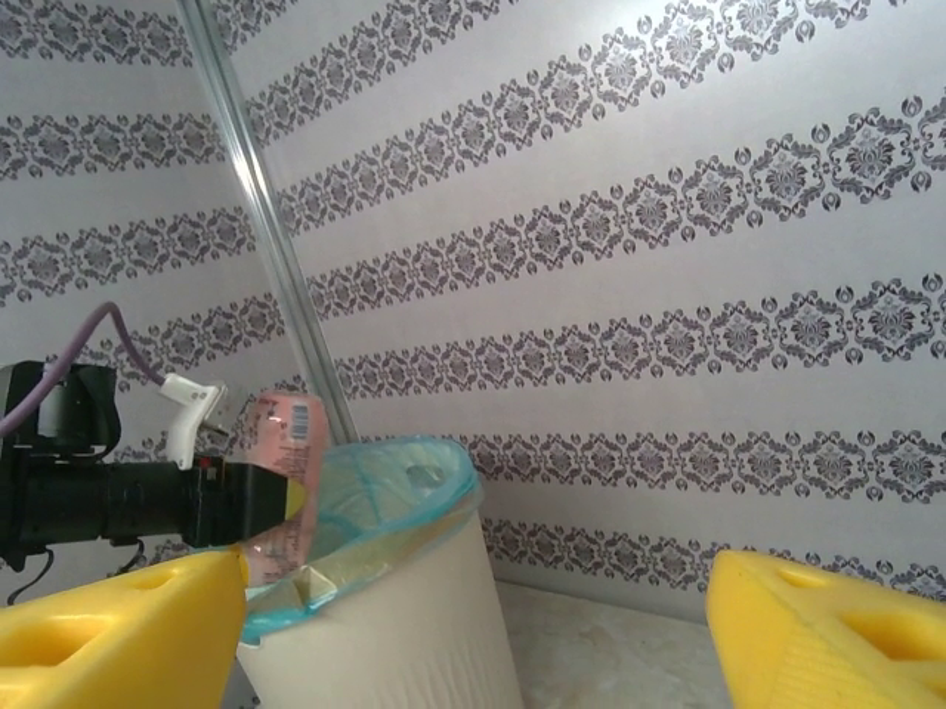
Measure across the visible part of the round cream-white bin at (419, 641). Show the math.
True size ~ 22.2 cm
Opposite edges: (246, 672), (499, 611)
Apparent size = sqrt((499 - 246)**2 + (672 - 611)**2) = 260 px
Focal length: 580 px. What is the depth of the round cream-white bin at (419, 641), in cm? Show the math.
Depth = focal length * true size / apparent size = 580 * 22.2 / 260 = 49.5 cm
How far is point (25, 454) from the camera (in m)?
0.374
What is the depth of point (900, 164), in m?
0.442
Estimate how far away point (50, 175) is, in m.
0.683
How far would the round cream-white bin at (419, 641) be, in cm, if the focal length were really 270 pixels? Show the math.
Depth = focal length * true size / apparent size = 270 * 22.2 / 260 = 23.1 cm
